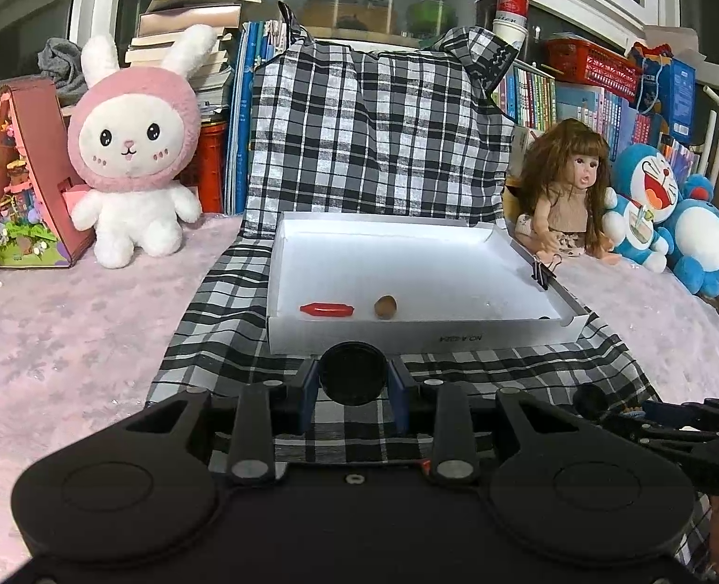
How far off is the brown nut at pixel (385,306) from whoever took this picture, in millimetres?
about 311 millimetres

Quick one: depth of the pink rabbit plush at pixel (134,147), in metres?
about 0.294 metres

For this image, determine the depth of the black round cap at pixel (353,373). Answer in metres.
about 0.161 metres

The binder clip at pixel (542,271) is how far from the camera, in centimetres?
about 37.4 centimetres

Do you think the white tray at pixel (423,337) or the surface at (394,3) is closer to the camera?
the white tray at pixel (423,337)

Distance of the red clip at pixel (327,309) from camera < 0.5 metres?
yes

